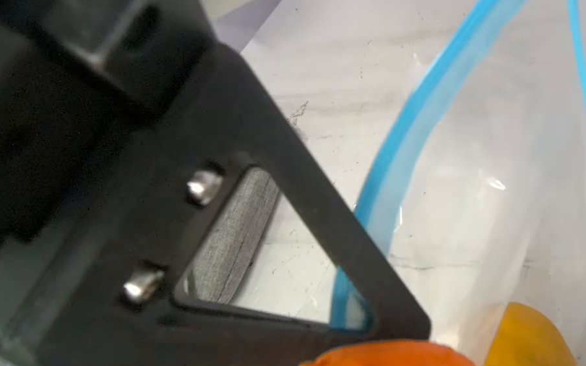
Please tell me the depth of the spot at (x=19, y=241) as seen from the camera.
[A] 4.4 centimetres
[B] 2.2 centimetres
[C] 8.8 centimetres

[C] 8.8 centimetres

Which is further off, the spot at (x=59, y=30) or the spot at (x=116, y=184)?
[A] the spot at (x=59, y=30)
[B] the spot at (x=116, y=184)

[B] the spot at (x=116, y=184)

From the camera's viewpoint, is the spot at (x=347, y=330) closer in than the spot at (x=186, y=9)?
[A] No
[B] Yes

[A] No

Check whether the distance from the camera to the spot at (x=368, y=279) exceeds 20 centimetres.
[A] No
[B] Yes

[A] No

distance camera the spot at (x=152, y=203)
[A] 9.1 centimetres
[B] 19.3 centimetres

[A] 9.1 centimetres

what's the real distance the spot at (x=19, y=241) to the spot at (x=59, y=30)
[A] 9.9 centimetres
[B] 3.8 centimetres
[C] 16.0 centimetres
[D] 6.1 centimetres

[B] 3.8 centimetres

